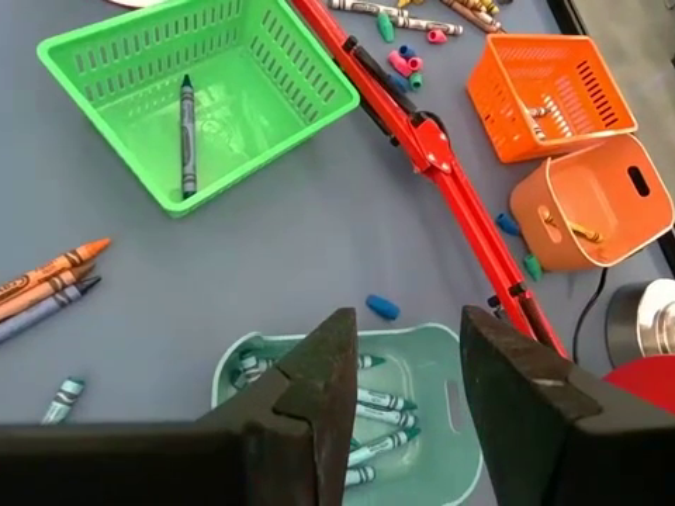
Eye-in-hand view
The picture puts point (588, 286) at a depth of four hundred twenty-six millimetres.
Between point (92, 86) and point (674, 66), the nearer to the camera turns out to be point (92, 86).
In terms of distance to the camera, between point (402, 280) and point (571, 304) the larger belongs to point (571, 304).
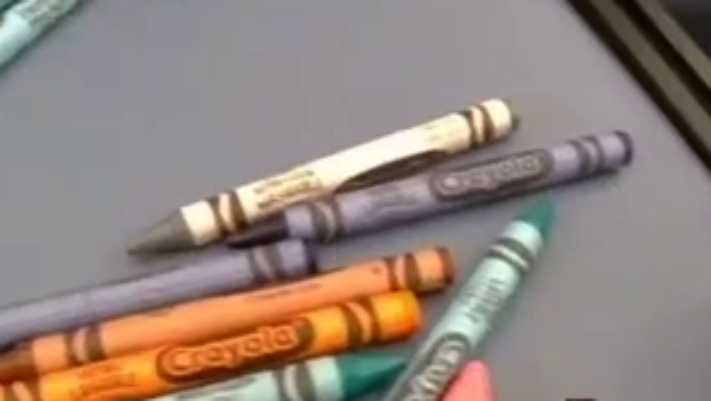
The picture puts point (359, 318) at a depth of one hundred forty-three millimetres.
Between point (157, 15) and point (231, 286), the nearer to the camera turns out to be point (231, 286).
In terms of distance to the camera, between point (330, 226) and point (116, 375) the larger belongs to point (330, 226).
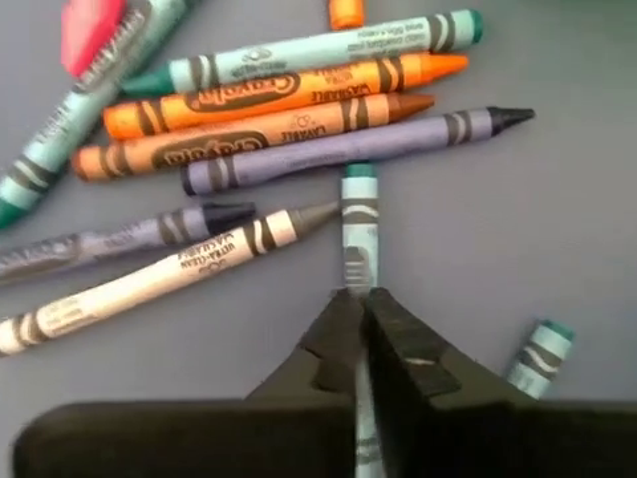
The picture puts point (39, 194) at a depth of one hundred nine millimetres.
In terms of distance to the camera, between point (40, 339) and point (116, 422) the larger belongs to point (40, 339).
